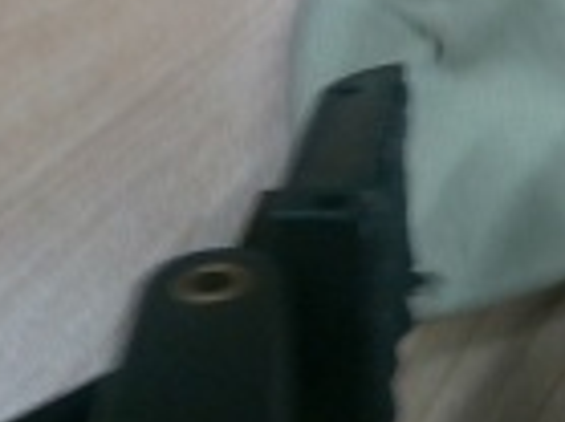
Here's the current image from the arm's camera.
Q: From where this photo was taken, how far away is the spot at (x=14, y=127)?
A: Somewhere near 13.2 centimeters.
Q: In terms of depth, which comes first from the camera: the spot at (x=6, y=225) or the spot at (x=164, y=399)?
A: The spot at (x=164, y=399) is the nearer one.
Q: closer to camera: the spot at (x=286, y=367) or the spot at (x=180, y=152)?
A: I'd say the spot at (x=286, y=367).
Q: I want to know how far the spot at (x=180, y=152) is from the spot at (x=6, y=225).
A: The distance is about 2.4 centimeters.
Q: From the viewpoint of this shot, is the spot at (x=42, y=54) under 6 centimeters away? Answer yes or no.
A: no
Q: What's the distance between the spot at (x=286, y=367) and the spot at (x=14, y=127)?
A: Best guess: 7.9 centimeters.
